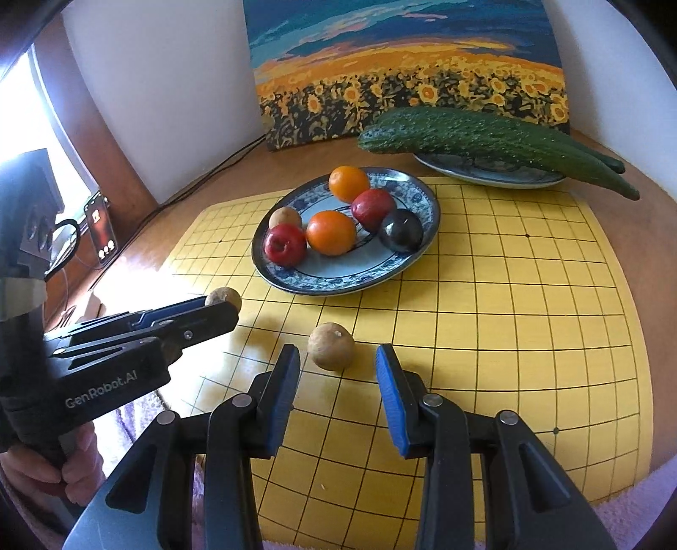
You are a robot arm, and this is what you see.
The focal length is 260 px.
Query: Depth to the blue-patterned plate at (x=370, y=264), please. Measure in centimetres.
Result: about 17.1 centimetres
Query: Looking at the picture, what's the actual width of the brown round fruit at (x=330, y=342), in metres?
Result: about 0.023 metres
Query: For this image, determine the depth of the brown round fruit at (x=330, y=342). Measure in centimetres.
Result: about 12.5 centimetres
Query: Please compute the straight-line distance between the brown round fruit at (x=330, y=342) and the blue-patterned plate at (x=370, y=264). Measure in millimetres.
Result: about 67 millimetres
